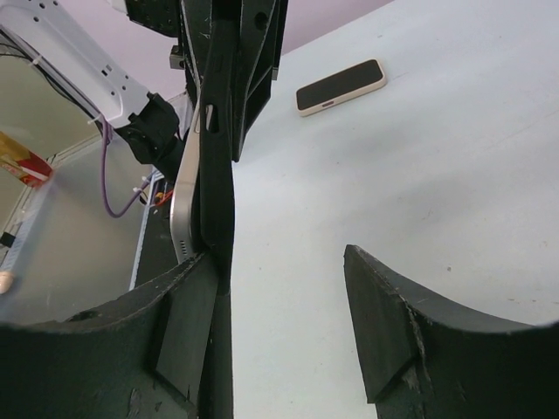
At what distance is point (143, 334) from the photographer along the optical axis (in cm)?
7.0

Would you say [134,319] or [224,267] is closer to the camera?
[134,319]

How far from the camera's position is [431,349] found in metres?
0.061

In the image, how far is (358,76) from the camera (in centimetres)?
56.5

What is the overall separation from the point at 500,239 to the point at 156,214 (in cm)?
49.6

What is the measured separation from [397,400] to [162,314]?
0.060 metres

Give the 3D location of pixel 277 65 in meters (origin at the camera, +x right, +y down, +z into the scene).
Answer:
(-0.005, -0.111, 0.259)

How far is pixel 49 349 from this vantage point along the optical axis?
0.150 ft

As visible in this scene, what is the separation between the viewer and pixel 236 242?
0.475 m

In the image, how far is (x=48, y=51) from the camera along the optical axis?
0.423m

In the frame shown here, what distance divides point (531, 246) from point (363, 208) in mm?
174

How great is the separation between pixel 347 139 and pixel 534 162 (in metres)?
0.231

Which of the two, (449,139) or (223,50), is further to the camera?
(449,139)

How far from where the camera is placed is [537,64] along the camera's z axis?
1.446 feet

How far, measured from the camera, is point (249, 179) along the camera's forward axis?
543 millimetres

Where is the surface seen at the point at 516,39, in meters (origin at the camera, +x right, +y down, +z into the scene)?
(0.333, -0.245, 0.482)

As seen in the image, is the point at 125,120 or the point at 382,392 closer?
the point at 382,392

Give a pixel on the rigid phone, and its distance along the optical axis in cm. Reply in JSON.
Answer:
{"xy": [181, 214], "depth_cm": 12.6}
